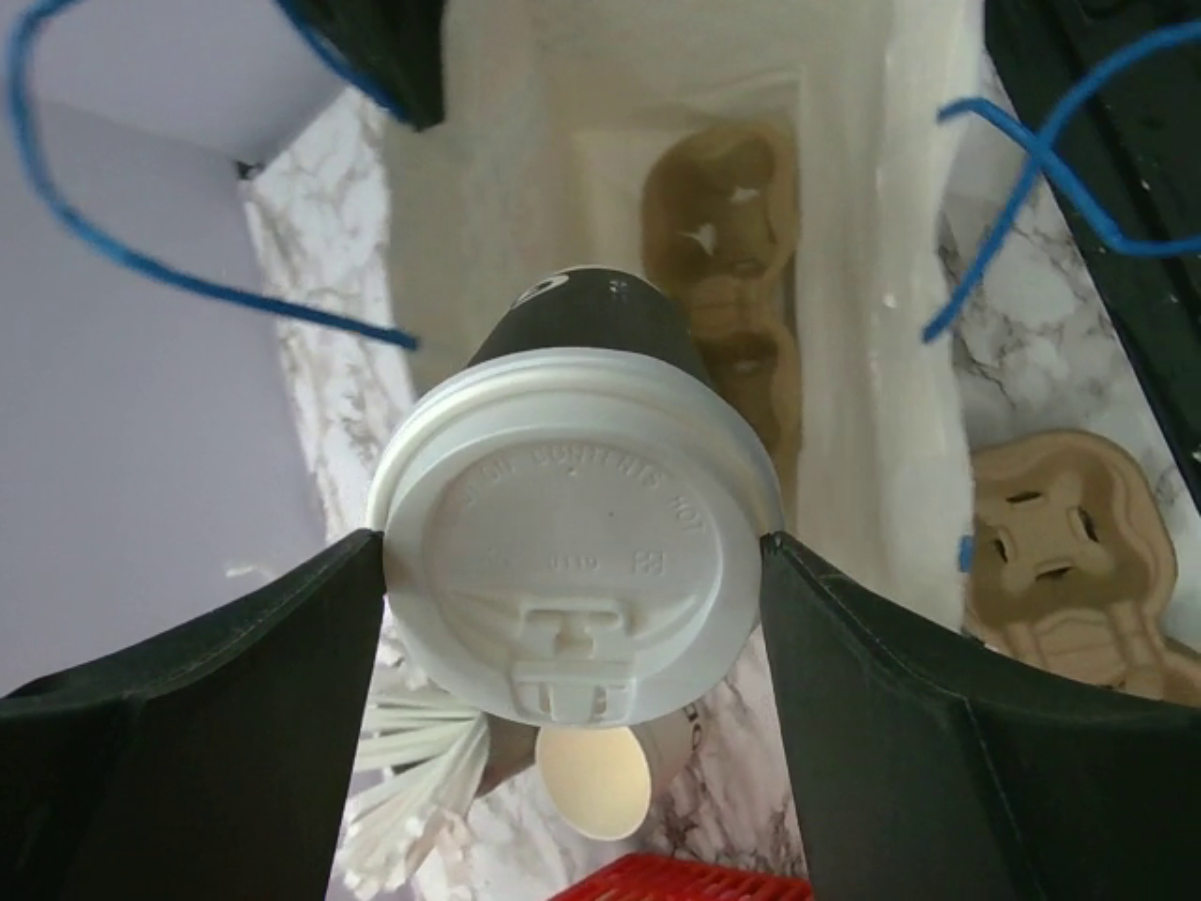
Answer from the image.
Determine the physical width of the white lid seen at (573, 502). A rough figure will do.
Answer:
About 7 cm across.
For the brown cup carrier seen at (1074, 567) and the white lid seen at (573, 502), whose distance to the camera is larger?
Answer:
The farther one is the brown cup carrier.
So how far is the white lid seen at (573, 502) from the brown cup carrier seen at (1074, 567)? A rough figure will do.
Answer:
Best guess: 37 cm.
